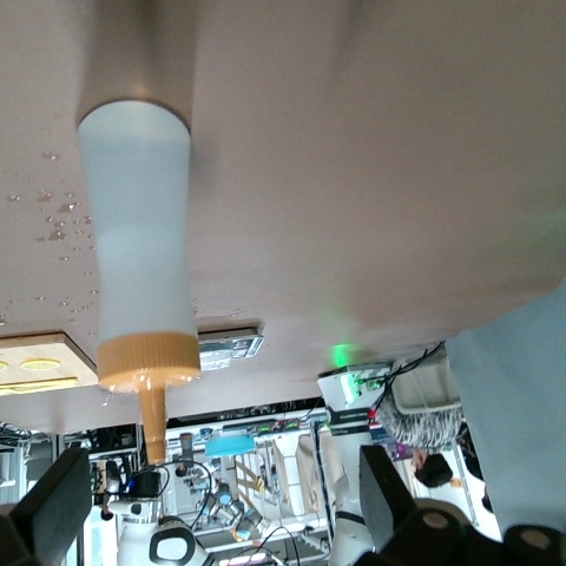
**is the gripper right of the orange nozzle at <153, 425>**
Yes.

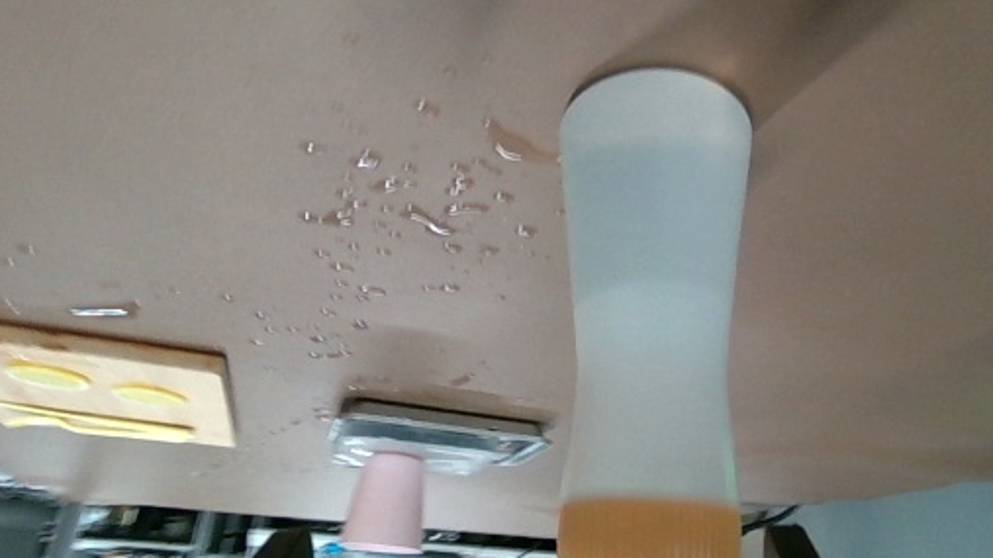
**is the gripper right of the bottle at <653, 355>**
No.

